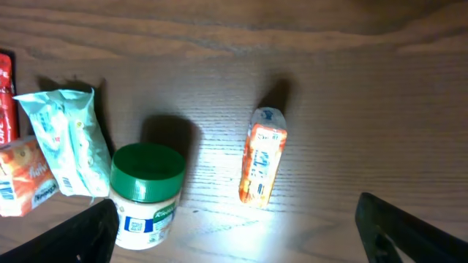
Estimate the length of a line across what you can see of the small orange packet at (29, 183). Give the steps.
True span ~ 7.9 cm
Edge pixels: (29, 136), (29, 210)
Span in pixels = 210 - 136 = 74 px
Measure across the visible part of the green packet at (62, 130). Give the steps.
True span ~ 11.6 cm
Edge pixels: (53, 90), (78, 194)
Span in pixels = sqrt((78 - 53)**2 + (194 - 90)**2) = 107 px
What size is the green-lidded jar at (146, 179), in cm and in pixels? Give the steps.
True span ~ 9.9 cm
Edge pixels: (145, 248), (148, 143)
Span in pixels = sqrt((148 - 145)**2 + (248 - 143)**2) = 105 px
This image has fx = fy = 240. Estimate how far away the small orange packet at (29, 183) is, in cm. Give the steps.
Depth = focal length * true span / span in pixels = 240 * 7.9 / 74 = 25.6 cm
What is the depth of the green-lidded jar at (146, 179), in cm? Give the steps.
Depth = focal length * true span / span in pixels = 240 * 9.9 / 105 = 22.6 cm
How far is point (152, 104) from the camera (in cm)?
23.9
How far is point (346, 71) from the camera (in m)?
0.205
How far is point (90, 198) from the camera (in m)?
0.292
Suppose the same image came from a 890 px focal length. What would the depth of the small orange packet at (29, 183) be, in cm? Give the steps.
Depth = focal length * true span / span in pixels = 890 * 7.9 / 74 = 95.0 cm
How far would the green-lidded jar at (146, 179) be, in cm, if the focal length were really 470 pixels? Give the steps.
Depth = focal length * true span / span in pixels = 470 * 9.9 / 105 = 44.3 cm
